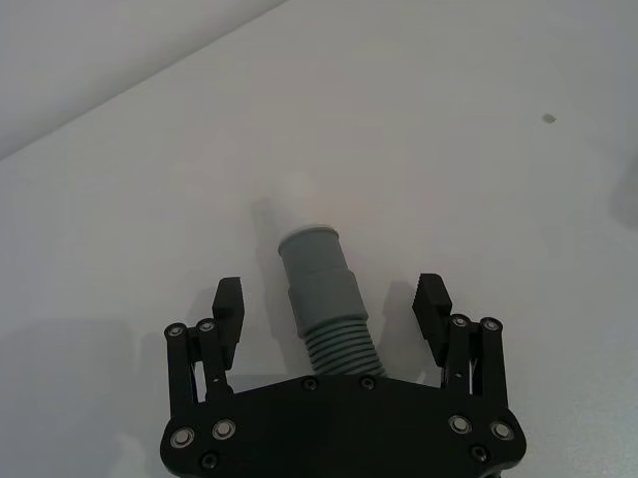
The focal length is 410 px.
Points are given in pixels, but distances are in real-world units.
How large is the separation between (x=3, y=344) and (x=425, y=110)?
0.199 m

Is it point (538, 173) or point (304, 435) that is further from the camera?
point (538, 173)

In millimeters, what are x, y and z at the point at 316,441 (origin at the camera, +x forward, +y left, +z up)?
(96, 1, -48)

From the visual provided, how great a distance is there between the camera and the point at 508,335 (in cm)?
14.8

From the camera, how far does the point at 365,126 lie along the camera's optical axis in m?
0.189

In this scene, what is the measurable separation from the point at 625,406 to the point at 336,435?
11.0cm

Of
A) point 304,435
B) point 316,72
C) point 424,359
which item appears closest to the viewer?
point 304,435

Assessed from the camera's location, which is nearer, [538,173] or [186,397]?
[186,397]

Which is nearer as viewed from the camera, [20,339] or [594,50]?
[20,339]

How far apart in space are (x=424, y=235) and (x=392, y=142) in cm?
4.8

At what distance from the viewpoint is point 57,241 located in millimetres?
163

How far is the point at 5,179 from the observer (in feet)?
0.578

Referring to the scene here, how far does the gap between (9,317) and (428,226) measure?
165 mm

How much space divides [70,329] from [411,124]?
0.165 m

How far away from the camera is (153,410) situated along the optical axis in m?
0.138

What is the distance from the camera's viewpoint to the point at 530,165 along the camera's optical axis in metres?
0.182

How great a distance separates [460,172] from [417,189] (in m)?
0.022

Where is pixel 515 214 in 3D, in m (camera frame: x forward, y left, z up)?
(0.170, -0.082, 0.010)

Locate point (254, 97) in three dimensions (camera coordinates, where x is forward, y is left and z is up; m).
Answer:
(0.196, 0.031, 0.068)

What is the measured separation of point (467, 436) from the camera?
0.317ft

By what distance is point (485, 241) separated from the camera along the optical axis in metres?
0.164

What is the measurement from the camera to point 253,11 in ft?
0.779

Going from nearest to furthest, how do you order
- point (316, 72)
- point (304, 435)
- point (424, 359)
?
point (304, 435), point (424, 359), point (316, 72)
